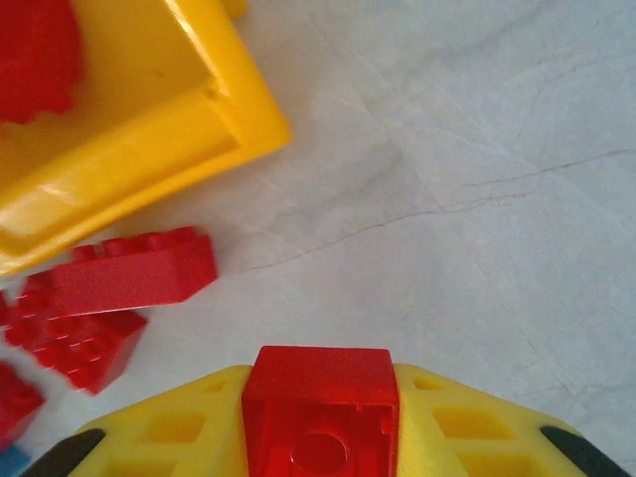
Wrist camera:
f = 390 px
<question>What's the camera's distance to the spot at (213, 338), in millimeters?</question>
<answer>168 mm.</answer>
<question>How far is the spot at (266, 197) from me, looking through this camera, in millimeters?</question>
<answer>154 mm.</answer>
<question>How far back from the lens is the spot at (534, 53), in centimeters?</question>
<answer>13.1 cm.</answer>
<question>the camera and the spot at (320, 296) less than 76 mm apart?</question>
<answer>No.</answer>
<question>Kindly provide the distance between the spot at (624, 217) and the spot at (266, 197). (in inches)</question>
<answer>5.1 in.</answer>
